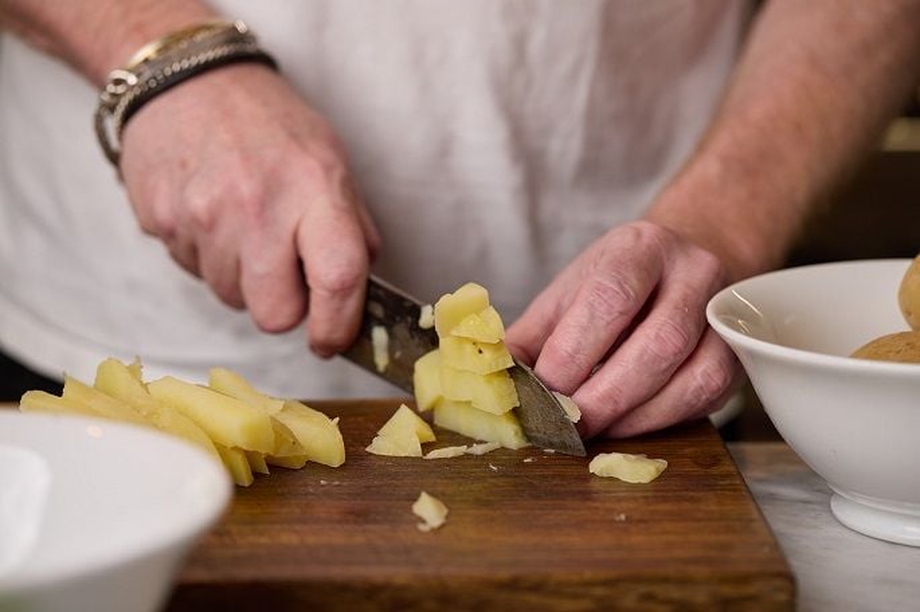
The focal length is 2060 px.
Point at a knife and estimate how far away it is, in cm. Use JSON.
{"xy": [426, 340], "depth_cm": 97.2}
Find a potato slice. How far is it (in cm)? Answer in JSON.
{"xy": [147, 404], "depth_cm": 87.2}
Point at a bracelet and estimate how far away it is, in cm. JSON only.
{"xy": [169, 73], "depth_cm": 102.6}
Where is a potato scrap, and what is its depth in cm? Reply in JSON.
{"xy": [627, 467], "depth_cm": 87.1}
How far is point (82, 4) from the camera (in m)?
1.095
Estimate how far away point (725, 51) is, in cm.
119.6
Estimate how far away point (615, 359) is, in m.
0.914
